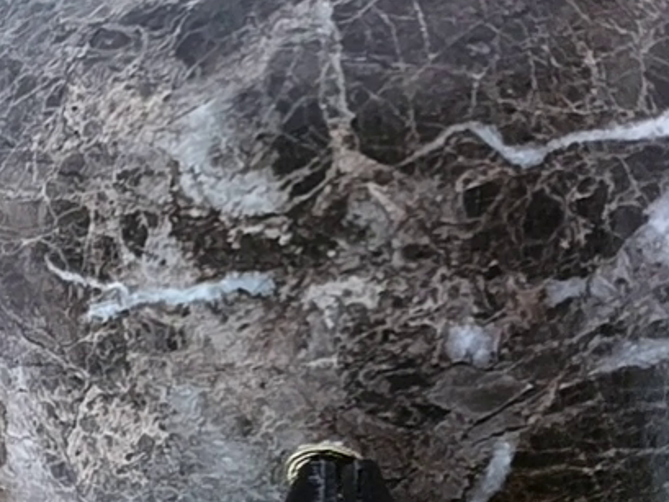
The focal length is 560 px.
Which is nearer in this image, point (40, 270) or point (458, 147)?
point (458, 147)

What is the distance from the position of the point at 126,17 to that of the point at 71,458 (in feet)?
0.362

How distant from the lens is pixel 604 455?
3.58 inches

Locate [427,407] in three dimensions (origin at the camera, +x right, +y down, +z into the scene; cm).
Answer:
(1.7, 2.9, 10.0)

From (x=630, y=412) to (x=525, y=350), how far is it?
0.024 m

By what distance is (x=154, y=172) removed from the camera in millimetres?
119

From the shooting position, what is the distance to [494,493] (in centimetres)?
9.6

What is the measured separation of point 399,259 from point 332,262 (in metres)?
0.013

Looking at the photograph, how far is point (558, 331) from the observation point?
9.5 cm

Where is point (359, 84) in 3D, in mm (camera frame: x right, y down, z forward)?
(5, -33, 109)

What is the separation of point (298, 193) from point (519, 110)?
4.6 centimetres

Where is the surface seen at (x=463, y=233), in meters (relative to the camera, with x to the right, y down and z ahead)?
(0.024, -0.003, 0.101)

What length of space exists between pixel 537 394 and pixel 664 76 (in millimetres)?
66

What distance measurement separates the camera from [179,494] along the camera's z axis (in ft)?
0.368

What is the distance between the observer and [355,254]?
0.106 m

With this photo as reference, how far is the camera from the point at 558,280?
3.78 inches

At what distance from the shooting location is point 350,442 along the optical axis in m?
0.104

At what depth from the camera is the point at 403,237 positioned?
0.104m

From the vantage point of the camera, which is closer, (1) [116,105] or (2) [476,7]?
(2) [476,7]

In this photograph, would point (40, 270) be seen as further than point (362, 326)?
Yes
